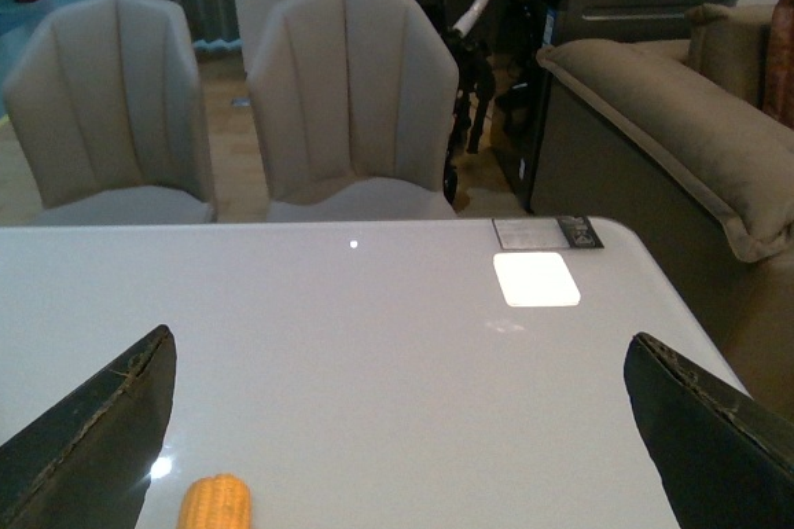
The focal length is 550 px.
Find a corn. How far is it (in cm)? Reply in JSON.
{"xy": [214, 509], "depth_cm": 37.5}
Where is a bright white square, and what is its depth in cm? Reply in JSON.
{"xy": [533, 278], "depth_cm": 69.1}
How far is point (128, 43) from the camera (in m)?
1.12
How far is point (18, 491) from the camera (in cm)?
6.3
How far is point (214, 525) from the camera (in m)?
0.36
